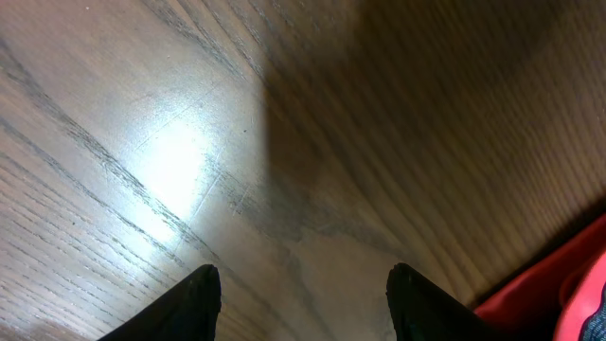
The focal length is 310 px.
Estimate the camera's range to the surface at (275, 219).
5.9 inches
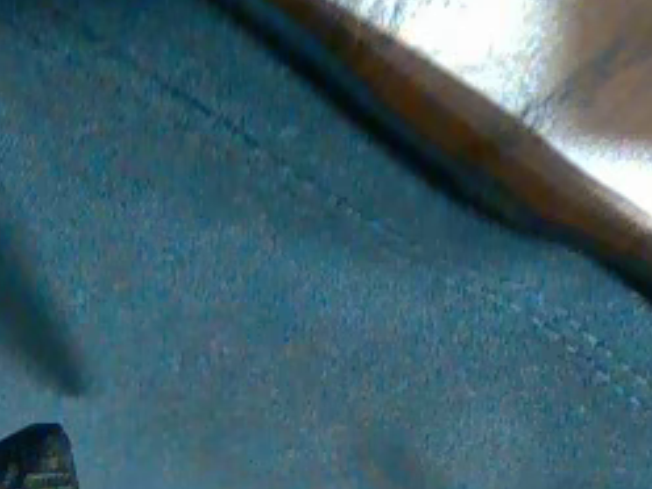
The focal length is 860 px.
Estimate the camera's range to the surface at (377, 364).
3.9 inches
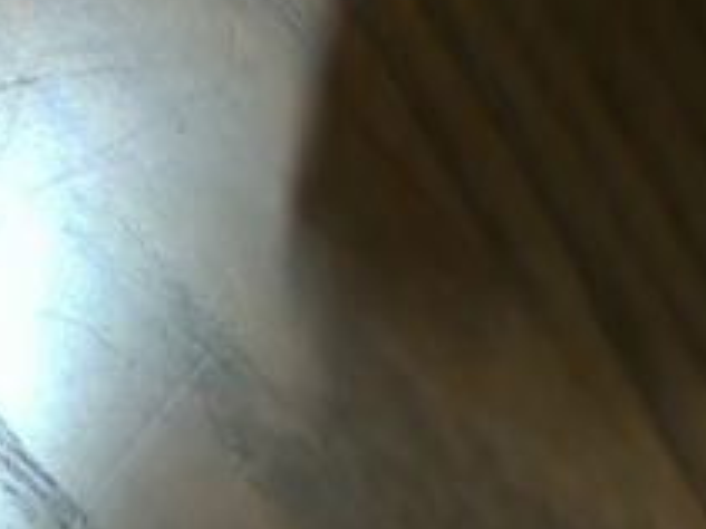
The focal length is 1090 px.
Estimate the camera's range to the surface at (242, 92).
5.4 inches
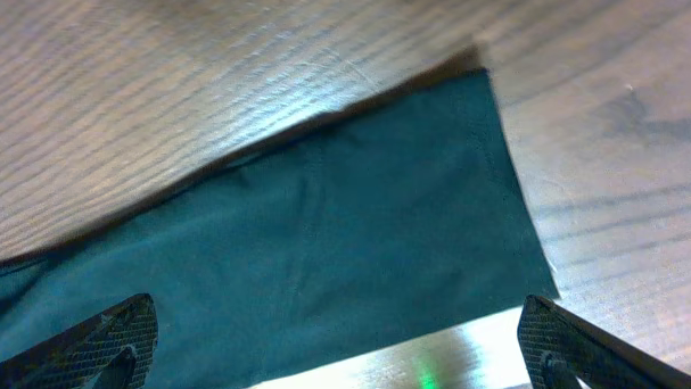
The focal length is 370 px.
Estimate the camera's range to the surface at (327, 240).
7.2 inches
